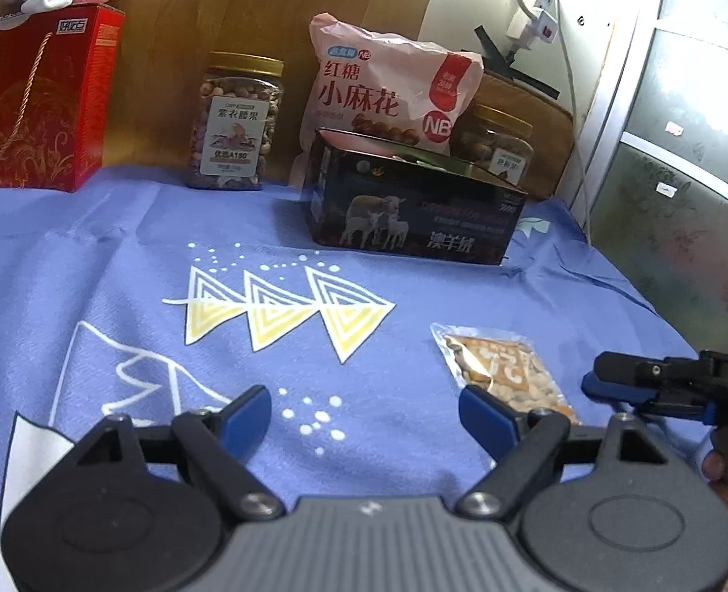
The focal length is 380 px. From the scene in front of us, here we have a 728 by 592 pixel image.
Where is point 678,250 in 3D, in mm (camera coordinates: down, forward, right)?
(-79, 464, 525)

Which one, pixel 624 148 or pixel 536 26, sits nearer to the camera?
pixel 536 26

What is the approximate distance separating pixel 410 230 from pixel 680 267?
50.4cm

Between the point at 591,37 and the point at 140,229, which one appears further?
the point at 591,37

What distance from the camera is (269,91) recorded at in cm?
35.1

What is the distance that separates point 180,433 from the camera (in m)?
0.078

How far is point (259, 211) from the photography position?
34.2 centimetres

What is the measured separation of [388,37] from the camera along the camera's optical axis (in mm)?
395

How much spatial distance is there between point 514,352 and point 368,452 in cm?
13.5

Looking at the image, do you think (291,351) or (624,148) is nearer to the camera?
(291,351)

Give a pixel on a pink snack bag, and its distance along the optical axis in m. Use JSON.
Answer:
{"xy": [386, 91], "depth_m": 0.401}

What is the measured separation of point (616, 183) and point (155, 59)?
0.764 m

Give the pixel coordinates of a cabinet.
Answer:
(689, 157)

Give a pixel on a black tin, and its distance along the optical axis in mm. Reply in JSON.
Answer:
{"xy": [414, 213], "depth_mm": 318}

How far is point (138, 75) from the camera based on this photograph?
0.345m

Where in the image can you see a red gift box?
(32, 103)

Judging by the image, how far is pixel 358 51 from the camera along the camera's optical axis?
0.378 metres

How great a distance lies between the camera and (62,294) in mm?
163

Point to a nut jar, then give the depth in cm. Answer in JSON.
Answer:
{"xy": [234, 123], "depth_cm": 34.7}

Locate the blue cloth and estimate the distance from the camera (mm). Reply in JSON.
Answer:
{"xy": [107, 270], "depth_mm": 190}

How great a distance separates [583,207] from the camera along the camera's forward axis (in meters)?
0.625

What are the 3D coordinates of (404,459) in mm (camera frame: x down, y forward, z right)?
(70, 151, 17)

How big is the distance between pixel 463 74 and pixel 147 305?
46.1cm
